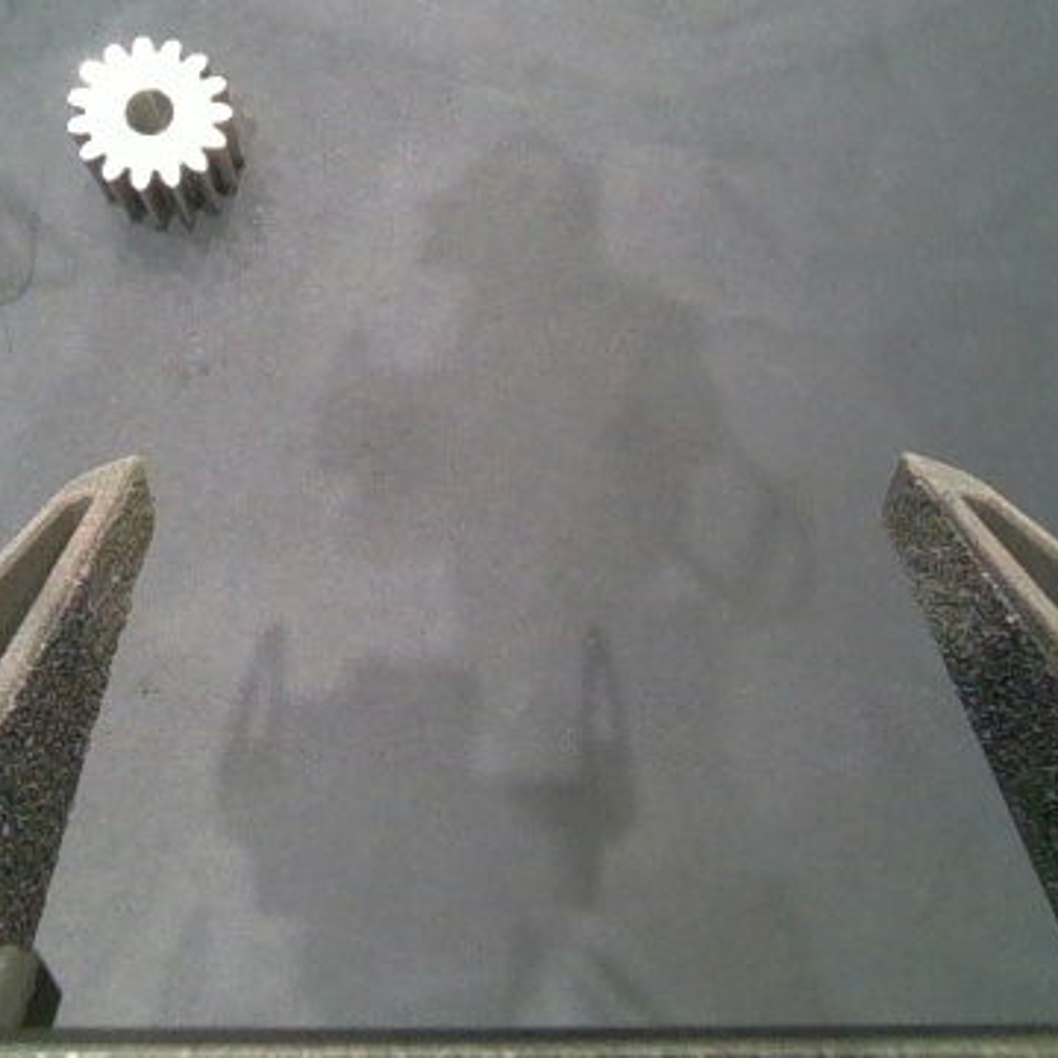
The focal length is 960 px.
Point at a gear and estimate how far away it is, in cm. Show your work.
Position in the image: (154, 127)
Edge pixels: (94, 172), (225, 88)
Size in the image = √((225 - 94)² + (172 - 88)²) = 156 px
True size ≈ 4.8 cm
Distance from the camera = focal length × true size / size in the image = 960 × 4.8 / 156 = 29.5 cm
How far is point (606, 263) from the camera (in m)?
0.33
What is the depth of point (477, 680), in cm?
30.7
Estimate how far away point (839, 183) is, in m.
0.33
